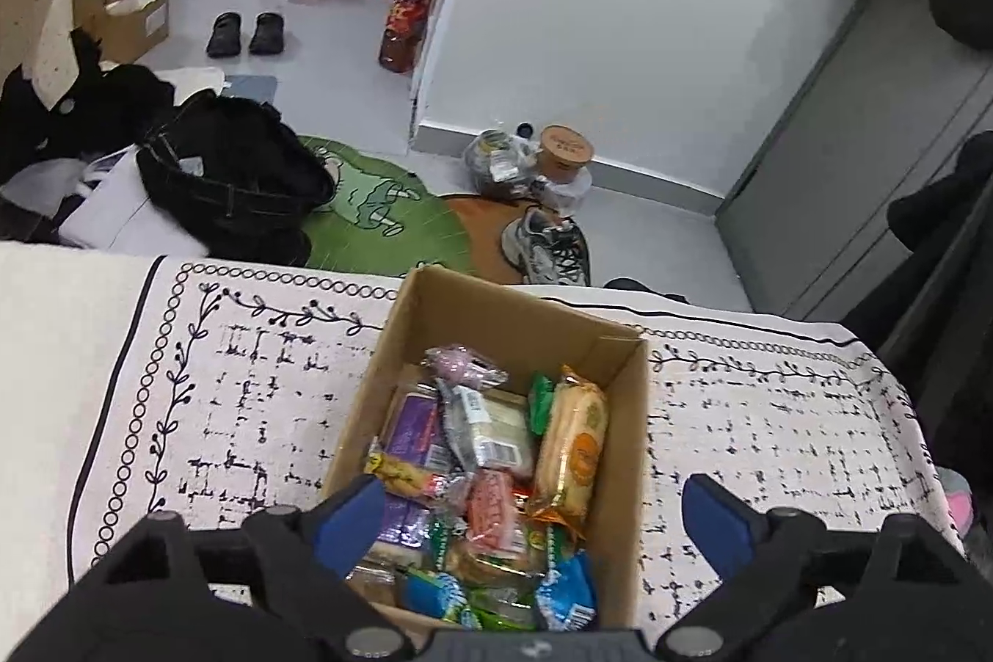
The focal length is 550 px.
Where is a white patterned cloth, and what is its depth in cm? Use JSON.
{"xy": [247, 406], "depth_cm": 32.6}
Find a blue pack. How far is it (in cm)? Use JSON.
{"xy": [566, 593], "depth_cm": 26.0}
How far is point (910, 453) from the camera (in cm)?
46.0
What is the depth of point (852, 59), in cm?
105.8
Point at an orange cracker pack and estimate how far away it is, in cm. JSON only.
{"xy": [574, 446], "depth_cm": 32.3}
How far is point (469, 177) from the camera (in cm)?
128.4
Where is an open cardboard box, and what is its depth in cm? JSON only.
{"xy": [625, 420], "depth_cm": 33.1}
